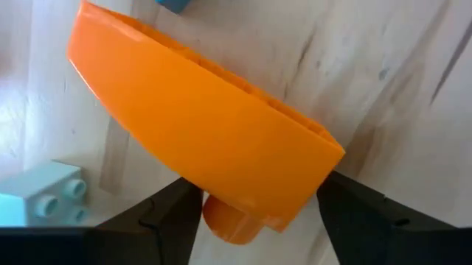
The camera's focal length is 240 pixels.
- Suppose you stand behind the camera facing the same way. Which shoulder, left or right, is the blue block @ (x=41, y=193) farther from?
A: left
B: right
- B
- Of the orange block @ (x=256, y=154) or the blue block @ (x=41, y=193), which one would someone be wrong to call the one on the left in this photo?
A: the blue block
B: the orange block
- B
